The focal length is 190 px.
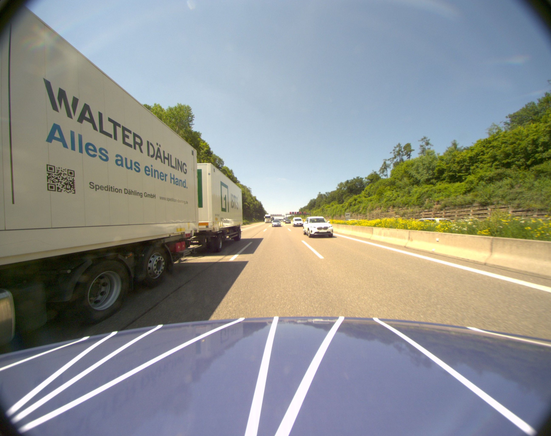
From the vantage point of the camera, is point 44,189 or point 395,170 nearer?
point 44,189

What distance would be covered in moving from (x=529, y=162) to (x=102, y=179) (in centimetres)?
4531

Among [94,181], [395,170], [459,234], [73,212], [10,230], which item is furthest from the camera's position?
[395,170]

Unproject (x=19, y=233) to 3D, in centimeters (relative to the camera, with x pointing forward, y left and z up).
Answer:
(209, 278, -14)

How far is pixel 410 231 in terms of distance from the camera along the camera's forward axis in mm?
10083

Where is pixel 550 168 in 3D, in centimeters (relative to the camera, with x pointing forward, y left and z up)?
(2171, -3070, 577)

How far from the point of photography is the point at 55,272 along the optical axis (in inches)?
112

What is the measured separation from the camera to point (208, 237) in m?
9.47

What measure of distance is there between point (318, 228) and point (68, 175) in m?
14.7

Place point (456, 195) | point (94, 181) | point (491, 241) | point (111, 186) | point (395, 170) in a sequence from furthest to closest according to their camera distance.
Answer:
point (395, 170)
point (456, 195)
point (491, 241)
point (111, 186)
point (94, 181)

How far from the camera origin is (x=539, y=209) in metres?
21.6

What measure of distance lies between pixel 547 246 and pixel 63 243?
972cm

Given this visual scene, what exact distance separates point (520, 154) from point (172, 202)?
46.8 meters

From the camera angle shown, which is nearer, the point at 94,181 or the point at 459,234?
the point at 94,181

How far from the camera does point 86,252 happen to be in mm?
2806

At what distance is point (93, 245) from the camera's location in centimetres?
291

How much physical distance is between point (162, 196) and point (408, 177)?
60131 mm

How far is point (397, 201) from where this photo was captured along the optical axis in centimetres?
4877

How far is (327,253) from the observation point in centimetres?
880

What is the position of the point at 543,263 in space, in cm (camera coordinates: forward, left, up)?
(450, -620, -101)

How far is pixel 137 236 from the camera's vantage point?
12.5ft

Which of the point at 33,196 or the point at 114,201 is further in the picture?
the point at 114,201

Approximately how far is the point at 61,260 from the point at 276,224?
118 feet
